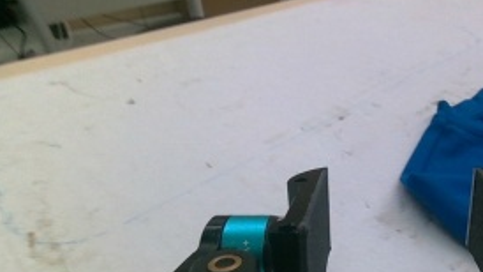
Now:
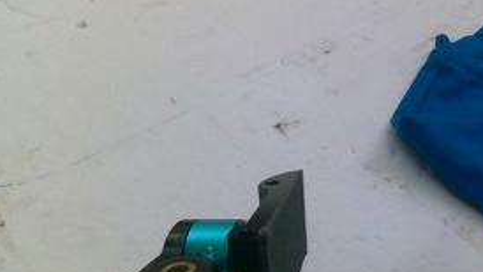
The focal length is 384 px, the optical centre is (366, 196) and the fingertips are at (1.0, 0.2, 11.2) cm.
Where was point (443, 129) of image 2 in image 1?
[447, 185]
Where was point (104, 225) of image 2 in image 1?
out of view
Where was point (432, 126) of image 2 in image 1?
[437, 182]
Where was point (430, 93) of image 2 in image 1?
[434, 153]
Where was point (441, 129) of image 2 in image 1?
[445, 185]
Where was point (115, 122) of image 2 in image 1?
[160, 185]
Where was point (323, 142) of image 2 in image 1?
[340, 198]
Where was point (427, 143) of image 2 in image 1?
[432, 198]
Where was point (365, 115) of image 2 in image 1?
[377, 174]
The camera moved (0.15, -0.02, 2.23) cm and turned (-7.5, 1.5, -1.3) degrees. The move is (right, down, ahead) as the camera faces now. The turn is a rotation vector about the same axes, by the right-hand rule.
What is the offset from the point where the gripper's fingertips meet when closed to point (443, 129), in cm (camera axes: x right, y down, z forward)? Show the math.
Match in image 1: (447, 185)
Lens distortion: small
Corrected for the turn = (447, 185) rotated by (7.5, -1.5, 1.3) degrees = (438, 136)
Disparity in y = 136 − 129 = 7 px, too small to triangulate
Depth ≈ 16.9 cm
Right of the camera = (x − centre x) × depth / focal length = (443 − 366) × 16.9 / 384 = 3.4 cm
Down from the camera = (y − centre y) × depth / focal length = (129 − 196) × 16.9 / 384 = -2.9 cm
From the fingertips = (right, down, depth) − fingertips = (3.4, -2.9, 16.9) − (1.0, 0.2, 11.2) = (2.4, -3.1, 5.7) cm
Between the fingers? no
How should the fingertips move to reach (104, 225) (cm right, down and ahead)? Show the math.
Match in image 1: out of view, so can't triangulate
Depth ≈ 14.4 cm
Right of the camera = (x − centre x) × depth / focal length = (104 − 366) × 14.4 / 384 = -9.8 cm
Down from the camera = (y − centre y) × depth / focal length = (225 − 196) × 14.4 / 384 = 1.1 cm
From the fingertips = (right, down, depth) − fingertips = (-9.8, 1.1, 14.4) − (1.0, 0.2, 11.2) = (-10.8, 0.9, 3.2) cm
Between the fingers? no
